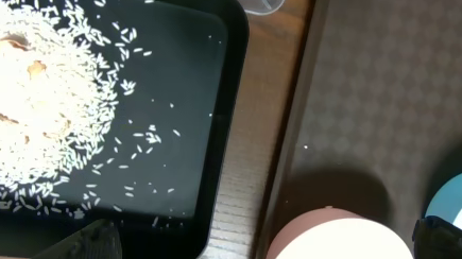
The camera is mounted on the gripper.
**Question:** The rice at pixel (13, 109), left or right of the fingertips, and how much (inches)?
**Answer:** Left: 6.8 inches.

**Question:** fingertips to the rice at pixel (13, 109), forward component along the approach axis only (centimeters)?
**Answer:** 14.1 centimeters.

